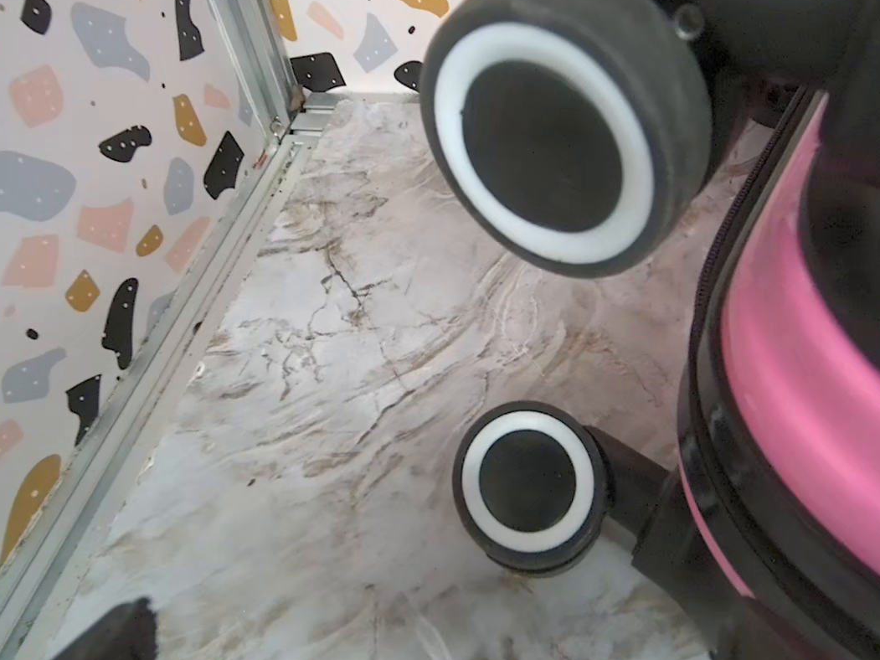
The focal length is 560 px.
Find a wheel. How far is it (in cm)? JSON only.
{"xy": [527, 468], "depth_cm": 20.5}
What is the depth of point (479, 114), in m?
0.106
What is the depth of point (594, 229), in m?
0.106
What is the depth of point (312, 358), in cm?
30.7
